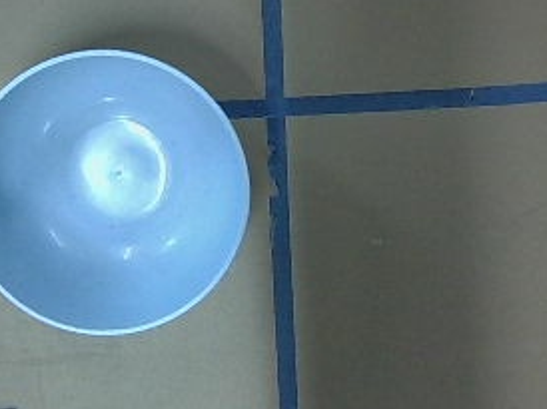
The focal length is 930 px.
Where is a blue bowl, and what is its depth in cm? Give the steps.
Pixel: (102, 180)
Endpoints: (103, 50), (103, 334)
Apparent span = 334 - 50 = 284 px
Actual span ≈ 13.6 cm
Depth = focal length × actual span / apparent span = 930 × 13.6 / 284 = 44.5 cm
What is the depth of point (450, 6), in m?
0.471
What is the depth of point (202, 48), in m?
0.478
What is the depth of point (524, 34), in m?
0.472
